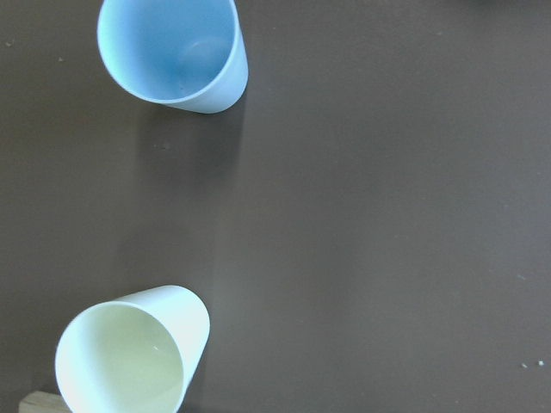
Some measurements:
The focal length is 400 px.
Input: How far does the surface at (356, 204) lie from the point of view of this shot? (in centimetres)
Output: 27.0 cm.
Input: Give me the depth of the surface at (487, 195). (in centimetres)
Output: 26.2 cm.
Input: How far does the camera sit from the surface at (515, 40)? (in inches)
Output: 10.1 in.
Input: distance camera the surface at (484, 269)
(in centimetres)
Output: 26.5 cm.
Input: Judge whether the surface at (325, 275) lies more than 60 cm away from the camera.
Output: No.
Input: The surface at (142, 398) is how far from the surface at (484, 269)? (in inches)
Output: 9.2 in.
